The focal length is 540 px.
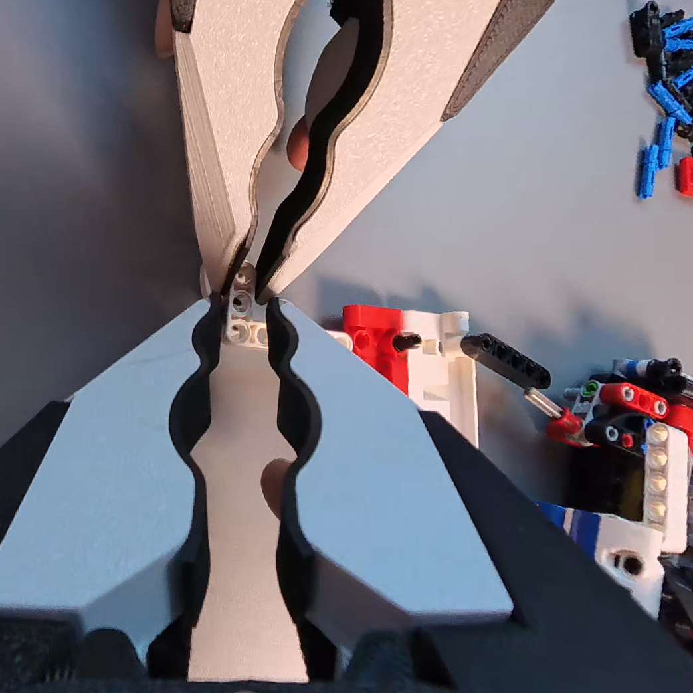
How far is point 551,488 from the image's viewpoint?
223mm

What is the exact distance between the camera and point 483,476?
86mm

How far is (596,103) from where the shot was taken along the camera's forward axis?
25.7 cm

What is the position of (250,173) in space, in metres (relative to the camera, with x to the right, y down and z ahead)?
(-0.023, -0.040, 0.122)

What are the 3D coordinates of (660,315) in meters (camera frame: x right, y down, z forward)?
(0.131, -0.013, 0.261)

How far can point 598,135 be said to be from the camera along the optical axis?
25.5 centimetres

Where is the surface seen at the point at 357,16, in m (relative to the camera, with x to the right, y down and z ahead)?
(0.001, -0.077, 0.129)

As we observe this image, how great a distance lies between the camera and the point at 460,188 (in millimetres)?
218

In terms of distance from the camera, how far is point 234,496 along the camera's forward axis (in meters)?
0.164

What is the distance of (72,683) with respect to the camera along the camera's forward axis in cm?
4.8

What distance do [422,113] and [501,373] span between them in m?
0.104

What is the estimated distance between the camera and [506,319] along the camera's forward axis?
0.727 ft

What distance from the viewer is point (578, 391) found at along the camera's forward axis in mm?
221

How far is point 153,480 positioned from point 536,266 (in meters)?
0.193
